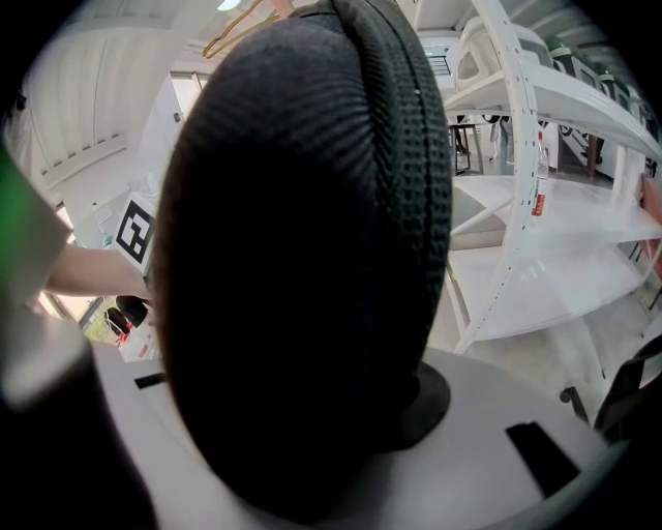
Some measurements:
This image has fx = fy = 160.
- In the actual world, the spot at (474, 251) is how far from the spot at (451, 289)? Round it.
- 0.34 meters
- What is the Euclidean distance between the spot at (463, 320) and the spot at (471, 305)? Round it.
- 0.08 meters
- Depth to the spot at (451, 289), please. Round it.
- 0.77 meters
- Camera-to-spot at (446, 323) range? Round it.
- 0.71 meters
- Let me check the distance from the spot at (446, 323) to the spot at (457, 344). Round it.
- 0.14 meters
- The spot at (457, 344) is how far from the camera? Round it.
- 0.59 meters
